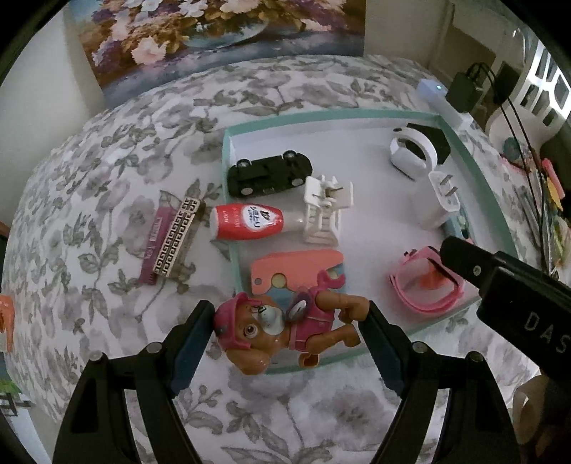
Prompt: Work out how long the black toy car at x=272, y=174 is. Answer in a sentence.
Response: End to end, the black toy car at x=272, y=174 spans about 7.7 cm.

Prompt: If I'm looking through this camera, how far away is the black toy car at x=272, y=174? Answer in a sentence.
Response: The black toy car at x=272, y=174 lies at roughly 18.5 cm from the camera.

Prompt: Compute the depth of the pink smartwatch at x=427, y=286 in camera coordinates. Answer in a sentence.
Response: From the viewpoint of this photo, the pink smartwatch at x=427, y=286 is 16.3 cm away.

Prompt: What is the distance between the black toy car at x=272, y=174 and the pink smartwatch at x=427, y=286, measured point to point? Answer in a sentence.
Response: The black toy car at x=272, y=174 and the pink smartwatch at x=427, y=286 sit about 17.0 cm from each other.

